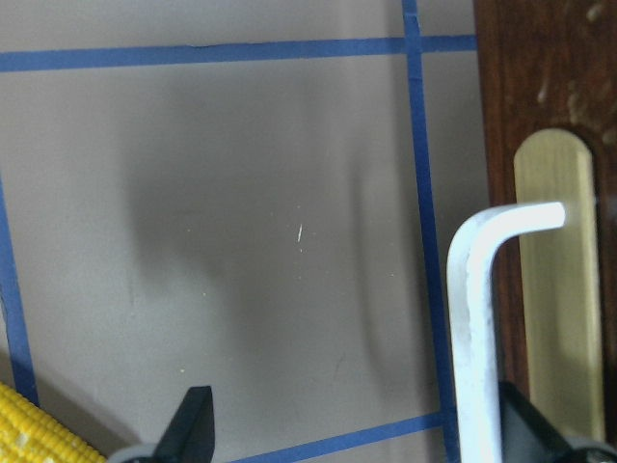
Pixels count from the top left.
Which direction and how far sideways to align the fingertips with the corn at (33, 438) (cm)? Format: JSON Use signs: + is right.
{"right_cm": -14.3}
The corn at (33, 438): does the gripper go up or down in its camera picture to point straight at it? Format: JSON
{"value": "down"}
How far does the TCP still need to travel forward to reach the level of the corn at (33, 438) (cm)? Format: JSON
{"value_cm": 4.3}
